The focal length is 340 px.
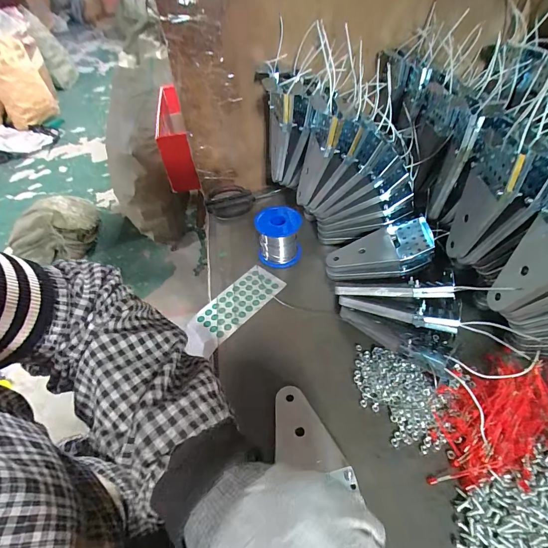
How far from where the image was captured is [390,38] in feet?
1.71

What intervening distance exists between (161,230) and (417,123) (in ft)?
4.82

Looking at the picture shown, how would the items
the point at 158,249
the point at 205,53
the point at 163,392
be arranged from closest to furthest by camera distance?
1. the point at 163,392
2. the point at 205,53
3. the point at 158,249

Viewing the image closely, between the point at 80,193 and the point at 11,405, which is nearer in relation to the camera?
the point at 11,405

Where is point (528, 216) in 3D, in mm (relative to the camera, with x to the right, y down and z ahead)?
(242, -54, 320)

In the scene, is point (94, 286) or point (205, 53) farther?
point (205, 53)

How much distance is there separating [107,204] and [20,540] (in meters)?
2.31

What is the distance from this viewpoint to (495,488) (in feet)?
0.95

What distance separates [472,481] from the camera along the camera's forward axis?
0.973 feet

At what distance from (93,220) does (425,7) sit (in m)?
1.92

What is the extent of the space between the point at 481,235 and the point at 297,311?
22.6cm

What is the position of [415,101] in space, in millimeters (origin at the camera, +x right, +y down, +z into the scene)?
(185, -225, 440)

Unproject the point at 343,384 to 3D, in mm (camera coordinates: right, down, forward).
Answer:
(77, 121, 370)

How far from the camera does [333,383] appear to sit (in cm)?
37.1

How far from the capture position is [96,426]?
247 millimetres

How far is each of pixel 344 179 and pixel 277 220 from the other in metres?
0.11

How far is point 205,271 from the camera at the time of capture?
65.61 inches

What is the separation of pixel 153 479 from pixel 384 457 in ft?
0.71

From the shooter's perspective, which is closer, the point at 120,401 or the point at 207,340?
the point at 120,401

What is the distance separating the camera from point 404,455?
0.32 meters

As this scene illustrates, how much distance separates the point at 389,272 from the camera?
0.45 metres

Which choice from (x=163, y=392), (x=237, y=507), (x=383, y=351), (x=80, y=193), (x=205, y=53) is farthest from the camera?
(x=80, y=193)

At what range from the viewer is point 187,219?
6.418 ft
